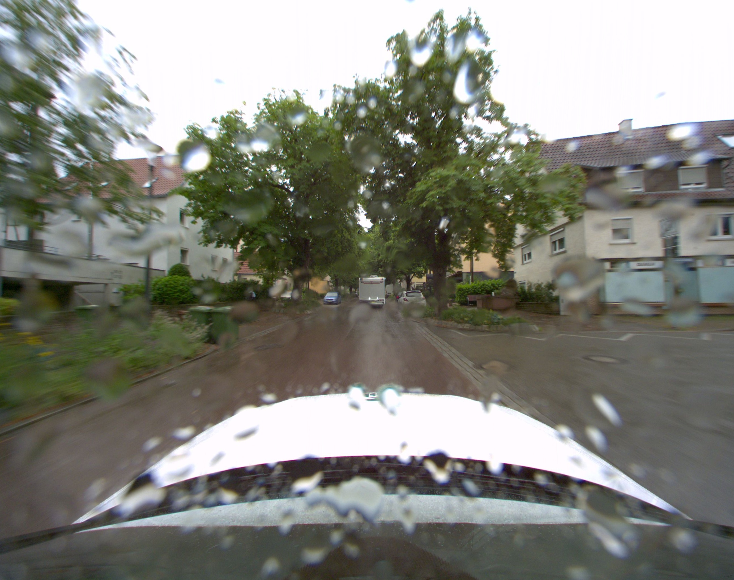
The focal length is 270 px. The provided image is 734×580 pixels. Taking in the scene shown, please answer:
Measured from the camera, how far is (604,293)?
13217 millimetres

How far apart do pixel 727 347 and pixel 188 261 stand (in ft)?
81.5

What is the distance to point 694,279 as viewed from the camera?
12794 mm

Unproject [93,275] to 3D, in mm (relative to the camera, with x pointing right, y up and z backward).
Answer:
(-12962, 595, -12786)

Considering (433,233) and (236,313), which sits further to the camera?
(433,233)

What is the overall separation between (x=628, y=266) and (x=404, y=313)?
1119cm

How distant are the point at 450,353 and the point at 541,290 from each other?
38.8ft

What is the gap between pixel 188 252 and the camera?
19.2m

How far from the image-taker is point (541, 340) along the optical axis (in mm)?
7906

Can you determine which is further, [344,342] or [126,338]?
[344,342]

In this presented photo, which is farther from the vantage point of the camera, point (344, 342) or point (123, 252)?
point (123, 252)

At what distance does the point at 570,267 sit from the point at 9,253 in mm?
23374

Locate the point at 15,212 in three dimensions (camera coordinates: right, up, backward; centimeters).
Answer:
(-563, 118, -434)

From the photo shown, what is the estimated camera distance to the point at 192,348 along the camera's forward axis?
654 centimetres

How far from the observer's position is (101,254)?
1777 cm

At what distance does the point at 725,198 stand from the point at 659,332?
1012cm

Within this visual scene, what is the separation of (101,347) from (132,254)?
17.0 meters

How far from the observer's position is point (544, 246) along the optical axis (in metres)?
17.7

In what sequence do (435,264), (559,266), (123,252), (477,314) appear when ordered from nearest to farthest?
(477,314) < (435,264) < (559,266) < (123,252)

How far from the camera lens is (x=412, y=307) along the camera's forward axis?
19.1m

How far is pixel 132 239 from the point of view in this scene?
57.5 feet

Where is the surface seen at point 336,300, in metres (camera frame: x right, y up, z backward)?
(-4.04, -1.43, -31.55)

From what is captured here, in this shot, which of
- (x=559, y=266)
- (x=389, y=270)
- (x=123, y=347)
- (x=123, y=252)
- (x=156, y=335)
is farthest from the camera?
(x=389, y=270)
